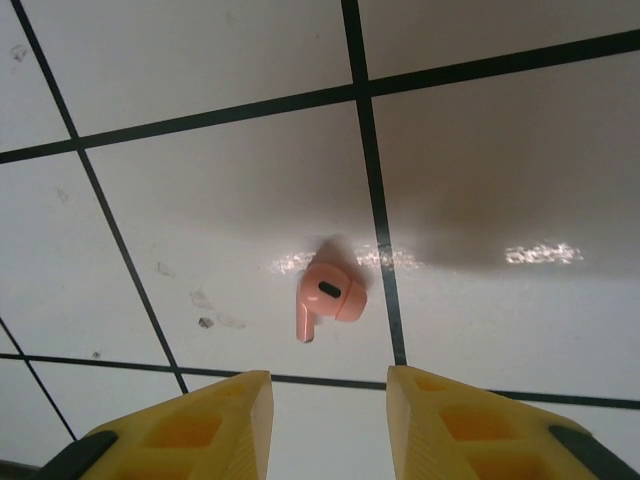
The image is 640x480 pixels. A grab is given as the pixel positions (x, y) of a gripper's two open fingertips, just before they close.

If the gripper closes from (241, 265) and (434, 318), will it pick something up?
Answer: Yes

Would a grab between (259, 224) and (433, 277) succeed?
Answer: No

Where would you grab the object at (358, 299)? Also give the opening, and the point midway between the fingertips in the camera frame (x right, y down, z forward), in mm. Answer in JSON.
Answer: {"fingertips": [[247, 270], [426, 318]], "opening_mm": 60, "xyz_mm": [4, 16, 127]}

